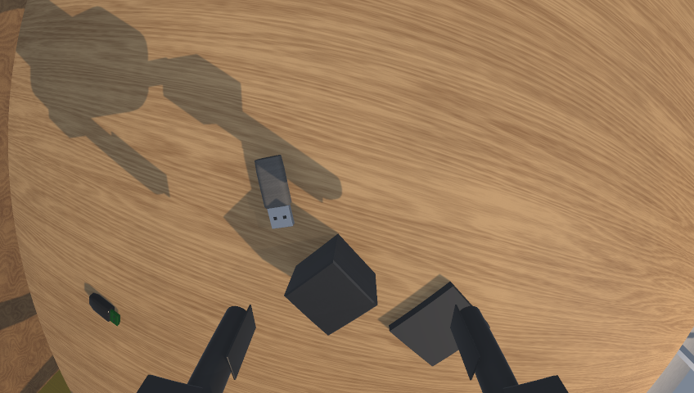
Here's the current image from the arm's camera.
As for the cube @ x=332, y=286 and the surface at x=628, y=365, the farther away is the surface at x=628, y=365.
The distance between the lens and the tile @ x=431, y=325 is 0.17 metres.
Of the surface at x=439, y=55 and the surface at x=529, y=306, the one sitting further away is the surface at x=529, y=306.
